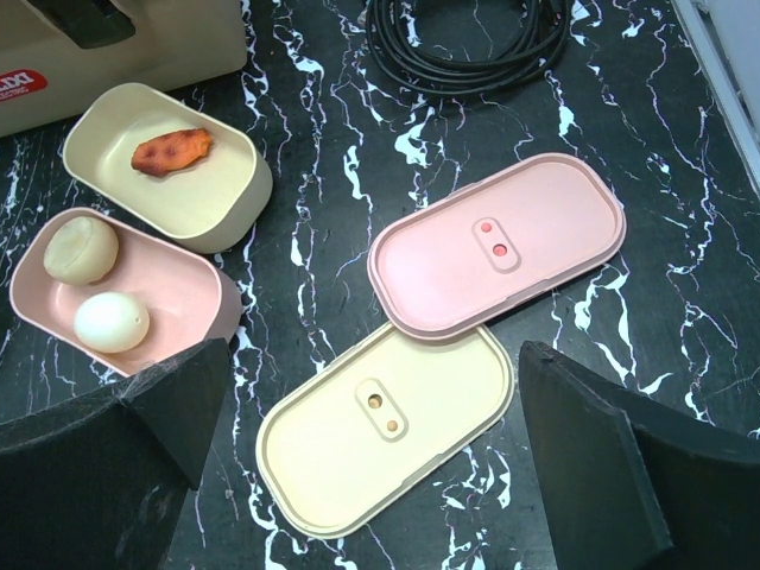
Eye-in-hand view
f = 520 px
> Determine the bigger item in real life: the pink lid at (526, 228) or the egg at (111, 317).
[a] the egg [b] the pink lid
[b]
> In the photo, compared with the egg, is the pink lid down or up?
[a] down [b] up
[b]
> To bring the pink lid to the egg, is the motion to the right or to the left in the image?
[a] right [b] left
[b]
